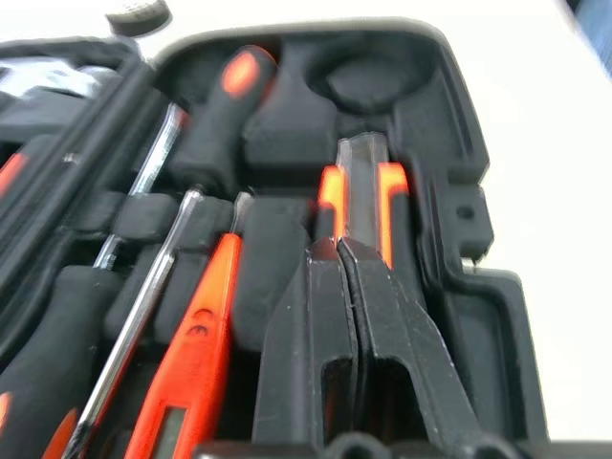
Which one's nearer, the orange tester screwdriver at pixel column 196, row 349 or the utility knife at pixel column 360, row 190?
The orange tester screwdriver is closer to the camera.
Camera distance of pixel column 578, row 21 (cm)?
20.3 cm or so.
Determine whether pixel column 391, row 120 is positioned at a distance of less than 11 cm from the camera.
no
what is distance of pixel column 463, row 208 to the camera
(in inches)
About 4.1 in from the camera.
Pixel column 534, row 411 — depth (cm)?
Pixel column 534, row 411 sits about 6.9 cm away.
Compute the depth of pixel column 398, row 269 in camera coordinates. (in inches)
Maybe 4.1 in.
